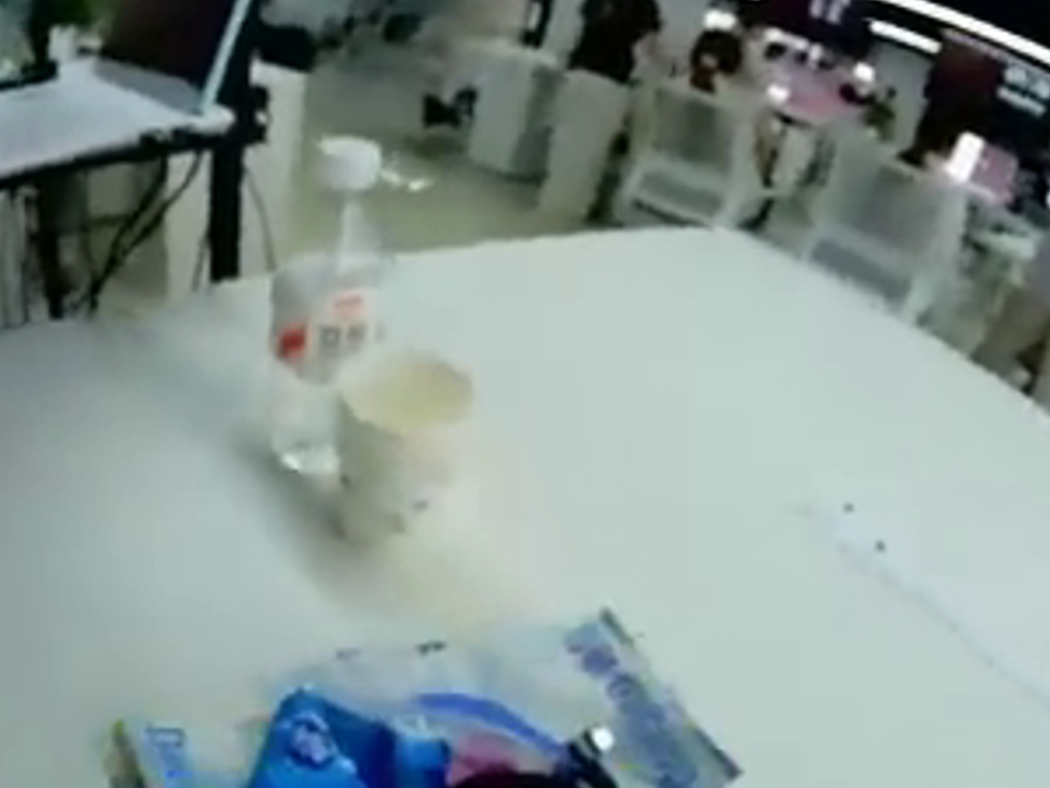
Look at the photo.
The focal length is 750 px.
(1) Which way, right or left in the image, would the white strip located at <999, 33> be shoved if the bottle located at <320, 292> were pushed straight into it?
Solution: Right
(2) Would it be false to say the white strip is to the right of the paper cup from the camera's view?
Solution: No
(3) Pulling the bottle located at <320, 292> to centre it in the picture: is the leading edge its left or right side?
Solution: Right
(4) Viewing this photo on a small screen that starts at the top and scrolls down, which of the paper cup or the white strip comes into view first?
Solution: The white strip
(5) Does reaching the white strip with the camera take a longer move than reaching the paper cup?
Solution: Yes
